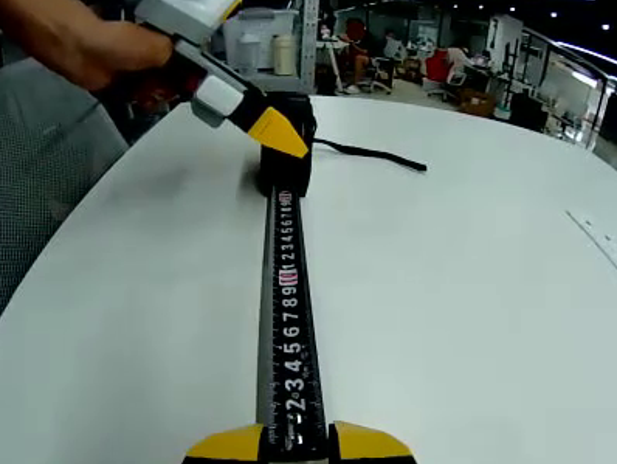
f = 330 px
**Question:** checking depth order, the case at (x=284, y=174) or point (x=206, y=25) nearer the camera?
**Answer:** That would be point (x=206, y=25).

**Question:** In this image, is the blade at (x=289, y=322) over 4 in away from the camera? Answer yes or no.
**Answer:** yes

**Question:** Need depth of point (x=199, y=69) from the camera. A rough figure will do.
**Answer:** About 8 in.

**Question:** Checking: how far is point (x=472, y=286) from my camera right now? A rough figure will do.
**Answer:** The depth is 8 in.

**Question:** Estimate the depth separation of point (x=104, y=157) relative to point (x=67, y=177). A rough figure will do.
**Answer:** That's about 3 in.

